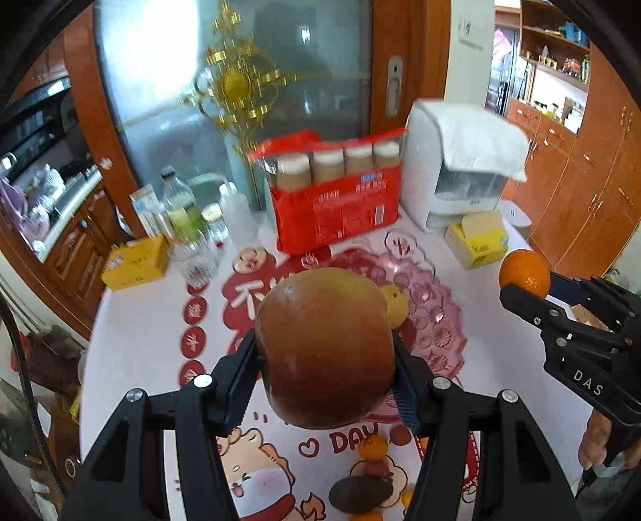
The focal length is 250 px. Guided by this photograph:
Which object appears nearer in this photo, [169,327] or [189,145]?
[169,327]

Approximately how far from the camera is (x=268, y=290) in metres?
0.454

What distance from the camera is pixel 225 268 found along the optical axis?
49.2 cm

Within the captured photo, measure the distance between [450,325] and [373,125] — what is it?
0.468m

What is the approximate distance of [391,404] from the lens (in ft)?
0.877

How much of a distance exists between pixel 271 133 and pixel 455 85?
0.476 m

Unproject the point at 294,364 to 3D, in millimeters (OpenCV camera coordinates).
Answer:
(-7, 28, 71)

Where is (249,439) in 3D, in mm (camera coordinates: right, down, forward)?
(-100, 241, 285)

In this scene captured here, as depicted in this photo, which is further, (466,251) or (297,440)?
(466,251)

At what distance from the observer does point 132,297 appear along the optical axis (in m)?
0.447

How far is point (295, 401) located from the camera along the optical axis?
0.233 ft

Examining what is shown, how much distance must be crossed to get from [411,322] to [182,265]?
43.5cm

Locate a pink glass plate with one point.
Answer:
[441, 317]

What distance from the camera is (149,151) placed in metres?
0.434

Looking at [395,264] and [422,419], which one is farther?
[395,264]

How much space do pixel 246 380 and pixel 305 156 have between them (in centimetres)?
38.7

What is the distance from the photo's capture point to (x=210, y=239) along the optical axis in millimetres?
543

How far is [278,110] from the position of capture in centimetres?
45.1
